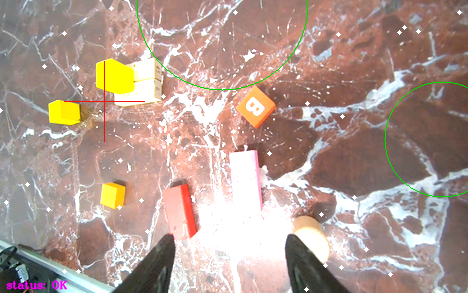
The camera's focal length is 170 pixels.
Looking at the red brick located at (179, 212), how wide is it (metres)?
0.033
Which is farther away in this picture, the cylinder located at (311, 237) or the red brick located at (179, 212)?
red brick
